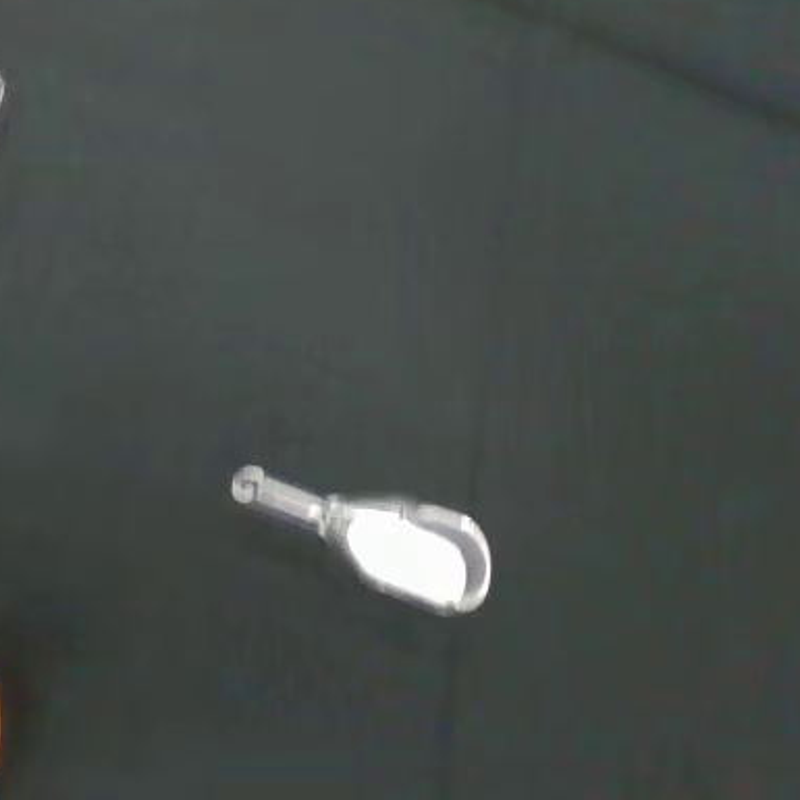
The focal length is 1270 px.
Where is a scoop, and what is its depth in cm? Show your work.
Pixel: (385, 543)
Edges: (231, 482), (492, 579)
Size in the image = √((492 - 231)² + (579 - 482)²) = 278 px
True size ≈ 11.0 cm
Depth = focal length × true size / size in the image = 1270 × 11.0 / 278 = 50.3 cm
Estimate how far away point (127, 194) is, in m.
0.525
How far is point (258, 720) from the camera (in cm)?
45.9
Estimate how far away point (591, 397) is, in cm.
56.2
